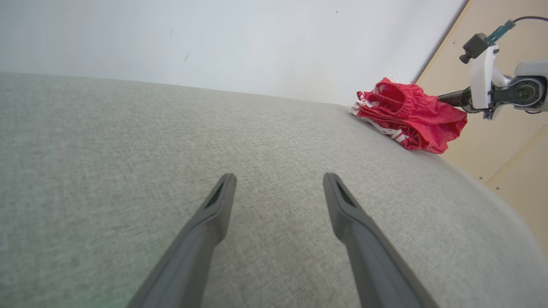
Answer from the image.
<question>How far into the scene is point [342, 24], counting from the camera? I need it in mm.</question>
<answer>560 millimeters from the camera.</answer>
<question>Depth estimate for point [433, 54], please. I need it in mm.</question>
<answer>Maybe 873 millimeters.</answer>
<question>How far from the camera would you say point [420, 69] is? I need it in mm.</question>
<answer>882 millimeters or so.</answer>
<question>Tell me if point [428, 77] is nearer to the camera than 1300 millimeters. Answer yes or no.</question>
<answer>yes</answer>
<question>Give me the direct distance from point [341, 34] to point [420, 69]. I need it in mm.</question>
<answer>Somewhere around 537 millimeters.</answer>
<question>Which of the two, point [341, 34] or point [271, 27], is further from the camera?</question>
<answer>Point [341, 34] is more distant.</answer>
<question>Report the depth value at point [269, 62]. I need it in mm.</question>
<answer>518 millimeters or so.</answer>
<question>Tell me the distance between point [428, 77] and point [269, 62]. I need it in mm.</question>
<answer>Approximately 737 millimeters.</answer>
